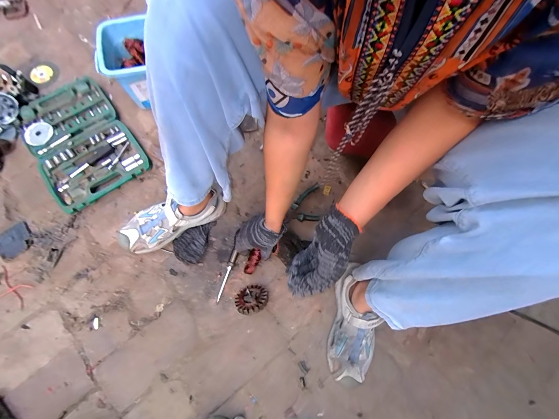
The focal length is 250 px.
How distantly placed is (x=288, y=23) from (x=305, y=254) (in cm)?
35.4

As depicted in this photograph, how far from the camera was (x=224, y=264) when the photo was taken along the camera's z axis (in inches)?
25.38

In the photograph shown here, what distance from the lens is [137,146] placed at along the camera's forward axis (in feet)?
2.338

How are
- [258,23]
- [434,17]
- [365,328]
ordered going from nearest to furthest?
[434,17], [258,23], [365,328]

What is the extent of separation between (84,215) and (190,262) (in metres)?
0.328

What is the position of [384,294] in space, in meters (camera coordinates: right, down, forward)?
(0.190, 0.155, 0.448)

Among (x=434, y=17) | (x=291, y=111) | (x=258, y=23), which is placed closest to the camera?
(x=434, y=17)

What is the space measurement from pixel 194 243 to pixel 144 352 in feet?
0.884

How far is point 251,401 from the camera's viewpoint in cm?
55.7

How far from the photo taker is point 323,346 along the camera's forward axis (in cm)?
60.0

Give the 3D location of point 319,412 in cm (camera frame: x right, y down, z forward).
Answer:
(9.1, 46.0, 55.9)

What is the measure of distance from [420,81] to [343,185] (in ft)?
1.546

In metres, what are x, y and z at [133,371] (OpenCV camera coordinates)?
(-0.331, 0.368, 0.560)

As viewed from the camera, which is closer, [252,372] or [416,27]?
[416,27]

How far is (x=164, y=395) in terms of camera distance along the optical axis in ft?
1.800

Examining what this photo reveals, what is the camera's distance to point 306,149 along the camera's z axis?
41.0cm

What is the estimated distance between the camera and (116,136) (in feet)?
2.338

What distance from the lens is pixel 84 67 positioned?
81.3 centimetres

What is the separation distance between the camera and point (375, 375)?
0.587 meters

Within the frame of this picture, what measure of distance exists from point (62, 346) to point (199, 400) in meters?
0.345

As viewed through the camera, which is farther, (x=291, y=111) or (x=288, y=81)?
(x=291, y=111)

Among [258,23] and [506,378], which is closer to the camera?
[258,23]

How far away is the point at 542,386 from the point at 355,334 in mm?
504
